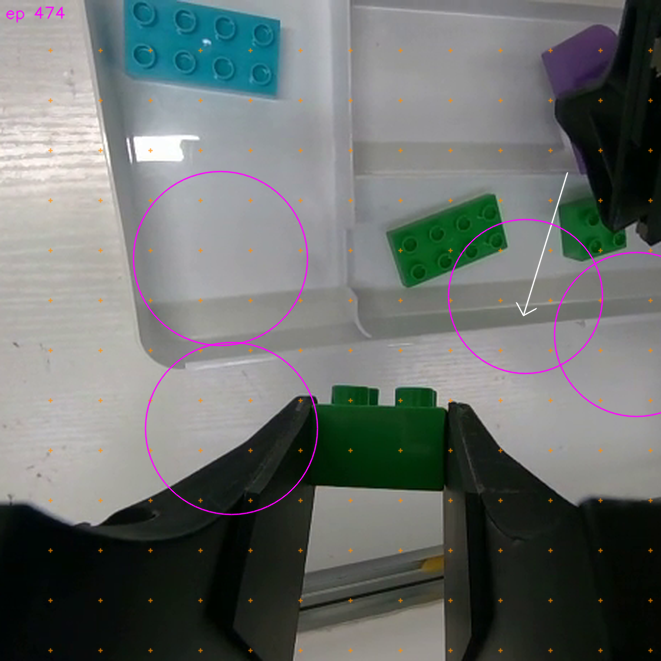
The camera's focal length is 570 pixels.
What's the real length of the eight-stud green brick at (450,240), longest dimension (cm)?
7
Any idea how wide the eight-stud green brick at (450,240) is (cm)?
3
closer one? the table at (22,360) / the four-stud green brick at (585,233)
table
